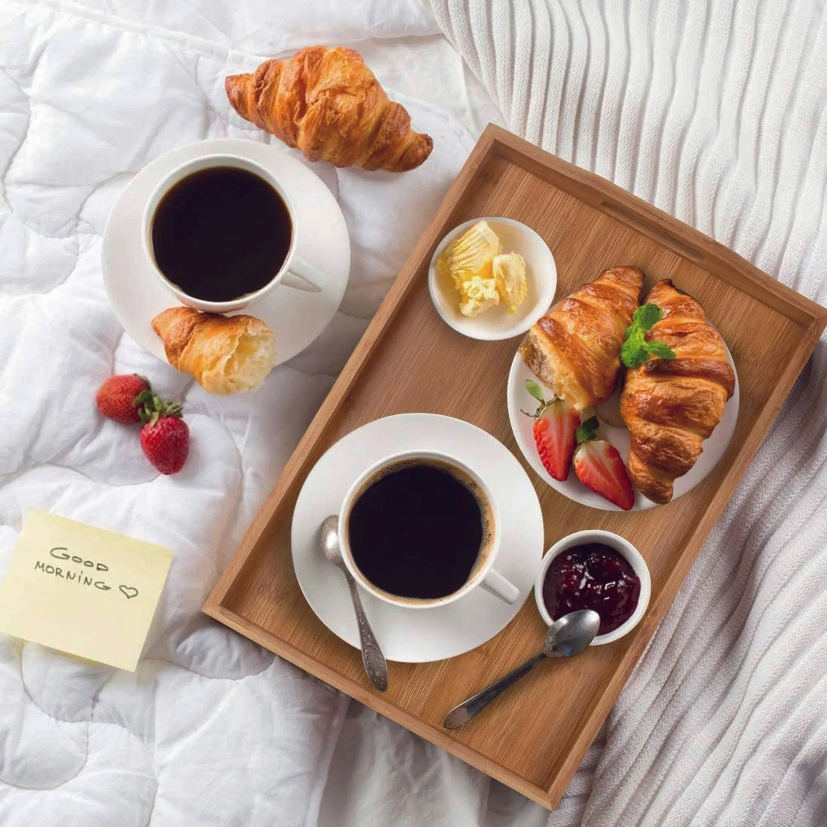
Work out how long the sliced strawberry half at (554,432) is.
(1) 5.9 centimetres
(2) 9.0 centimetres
1
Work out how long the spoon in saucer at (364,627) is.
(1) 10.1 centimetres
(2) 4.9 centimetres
1
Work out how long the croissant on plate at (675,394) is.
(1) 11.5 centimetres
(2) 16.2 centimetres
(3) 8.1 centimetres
1
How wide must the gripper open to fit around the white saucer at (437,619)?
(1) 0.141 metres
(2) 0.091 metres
1
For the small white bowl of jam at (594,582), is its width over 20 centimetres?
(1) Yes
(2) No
2
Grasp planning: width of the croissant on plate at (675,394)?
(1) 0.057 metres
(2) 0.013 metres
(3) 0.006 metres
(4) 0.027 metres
1
